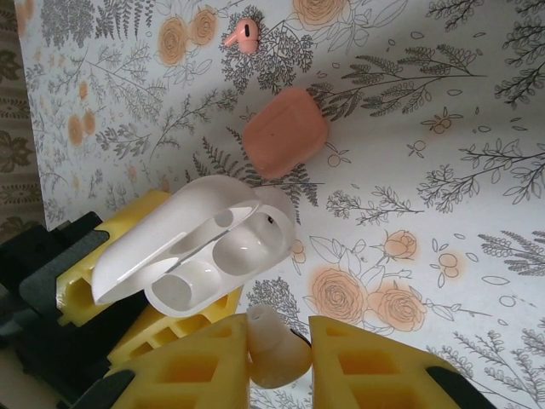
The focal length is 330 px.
[INFO] d(the tiny white earbud at pixel (272, 336), the surface at (479, 198)): 13.9 centimetres.
[INFO] viewer distance to the tiny white earbud at pixel (272, 336): 8.2 centimetres.
[INFO] the surface at (27, 317) camera range: 11.9 centimetres.
[INFO] farther object (the surface at (20, 118) | the surface at (466, 47)): The surface at (20, 118).
[INFO] the surface at (243, 381) z distance from camera: 6.6 centimetres.
[INFO] the surface at (111, 46) or the surface at (479, 198) farther away: The surface at (111, 46).
[INFO] the surface at (528, 325) distance from viewpoint: 16.1 centimetres.
